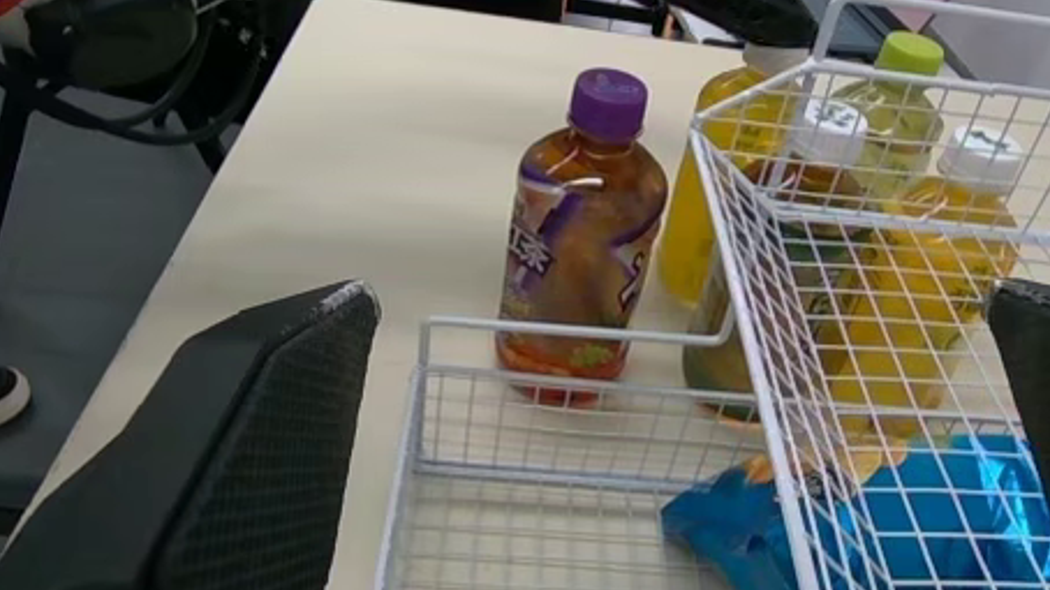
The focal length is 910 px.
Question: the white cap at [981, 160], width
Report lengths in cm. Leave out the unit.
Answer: 3.2

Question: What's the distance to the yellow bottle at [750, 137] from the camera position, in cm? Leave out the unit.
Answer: 35.5

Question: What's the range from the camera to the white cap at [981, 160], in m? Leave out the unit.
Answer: 0.356

